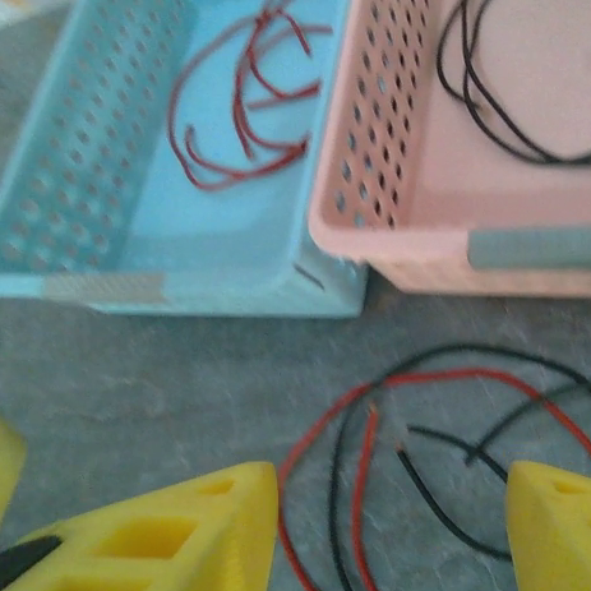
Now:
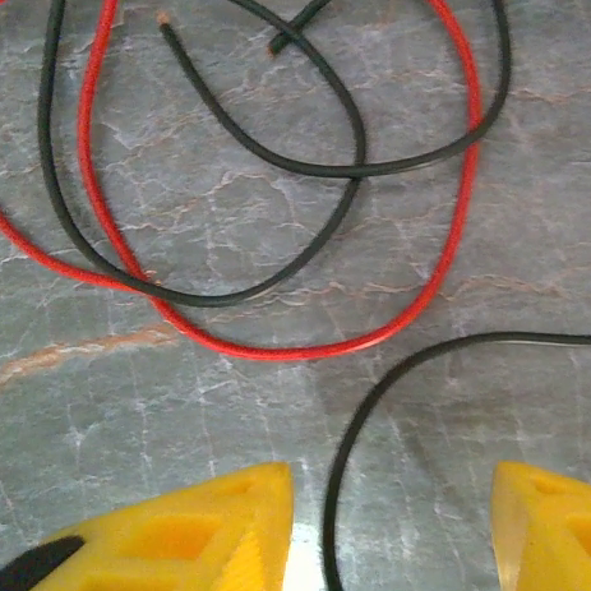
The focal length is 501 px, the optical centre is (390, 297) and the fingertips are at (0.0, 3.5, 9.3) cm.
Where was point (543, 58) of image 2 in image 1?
out of view
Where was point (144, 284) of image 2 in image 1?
out of view
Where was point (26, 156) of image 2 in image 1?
[319, 536]
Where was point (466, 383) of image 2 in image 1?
out of view
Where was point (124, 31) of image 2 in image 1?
[375, 453]
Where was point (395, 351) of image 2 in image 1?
out of view
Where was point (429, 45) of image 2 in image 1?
[573, 452]
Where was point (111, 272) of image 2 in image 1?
out of view
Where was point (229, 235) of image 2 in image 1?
out of view
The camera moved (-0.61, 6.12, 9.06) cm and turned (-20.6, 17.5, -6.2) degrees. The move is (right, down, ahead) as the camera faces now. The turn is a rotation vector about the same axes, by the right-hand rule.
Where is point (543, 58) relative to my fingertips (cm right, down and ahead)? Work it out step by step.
Match in image 1: out of view, so can't triangulate
Estimated depth ≈ 14.0 cm
Right of the camera = (x - centre x) * depth / focal length = (543 - 390) * 14.0 / 501 = 4.3 cm
Down from the camera = (y - centre y) * depth / focal length = (58 - 297) * 14.0 / 501 = -6.7 cm
From the fingertips = (right, down, depth) - fingertips = (4.3, -6.7, 14.0) - (0.0, 3.5, 9.3) = (4.3, -10.2, 4.7) cm
If I closed now, would that point be between the fingertips? no
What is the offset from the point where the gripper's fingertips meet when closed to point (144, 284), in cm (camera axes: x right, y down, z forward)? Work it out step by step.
Match in image 1: out of view, so can't triangulate
Estimated depth ≈ 13.6 cm
Right of the camera = (x - centre x) * depth / focal length = (144 - 390) * 13.6 / 501 = -6.7 cm
Down from the camera = (y - centre y) * depth / focal length = (284 - 297) * 13.6 / 501 = -0.4 cm
From the fingertips = (right, down, depth) - fingertips = (-6.7, -0.4, 13.6) - (0.0, 3.5, 9.3) = (-6.7, -3.9, 4.3) cm
If I closed now, would that point be between the fingertips? no
